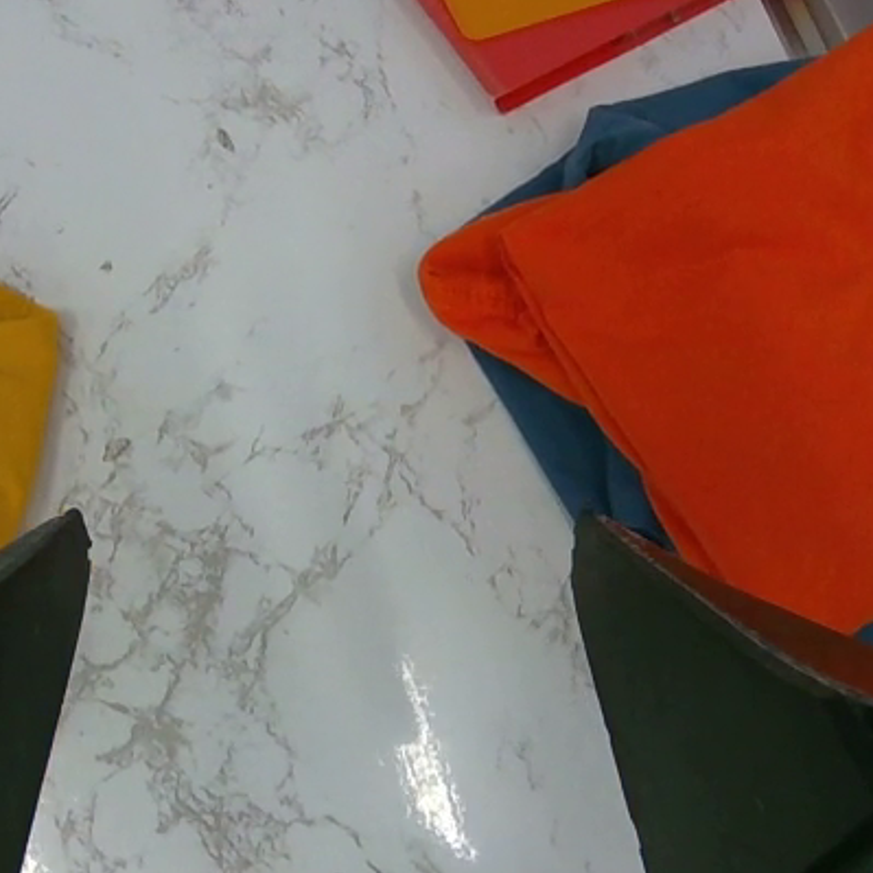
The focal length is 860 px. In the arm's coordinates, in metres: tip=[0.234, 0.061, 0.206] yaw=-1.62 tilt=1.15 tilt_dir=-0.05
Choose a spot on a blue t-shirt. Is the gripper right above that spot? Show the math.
Blue t-shirt: at (615, 138)
Spot straight below the gripper: (329, 613)
Offset right in the image ≈ 0.112 m
Offset up in the image ≈ 0.177 m
Image right, in the arm's axes = (cos(yaw), sin(yaw)) = (cos(-1.62), sin(-1.62)) = (-0.049, -0.999)
Image up, in the arm's axes = (-sin(yaw), cos(yaw)) = (0.999, -0.049)
Move = offset right × image right + offset up × image up = 0.112 × (-0.049, -0.999) + 0.177 × (0.999, -0.049) = (0.171, -0.121) m
New position = tip + move = (0.234, 0.061) + (0.171, -0.121) = (0.405, -0.060) m
Distance to move = √(0.171² + (-0.121)²) = 0.209 m
Lined up (within 0.02 m)? 0.209 ≥ 0.02, so no
